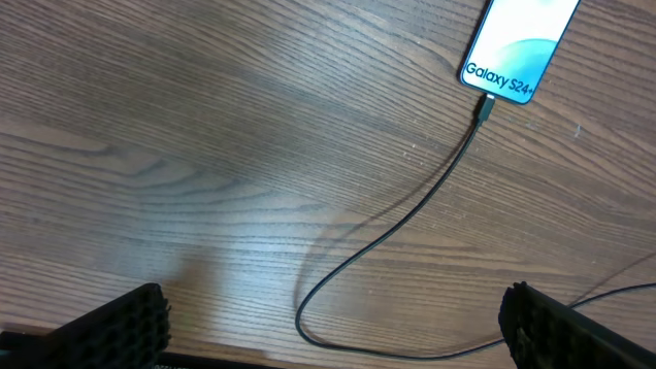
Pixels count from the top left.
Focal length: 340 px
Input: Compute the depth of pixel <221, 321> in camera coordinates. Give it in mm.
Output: 342 mm
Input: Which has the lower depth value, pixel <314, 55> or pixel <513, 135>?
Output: pixel <314, 55>
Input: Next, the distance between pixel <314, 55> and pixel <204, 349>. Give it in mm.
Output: 314 mm
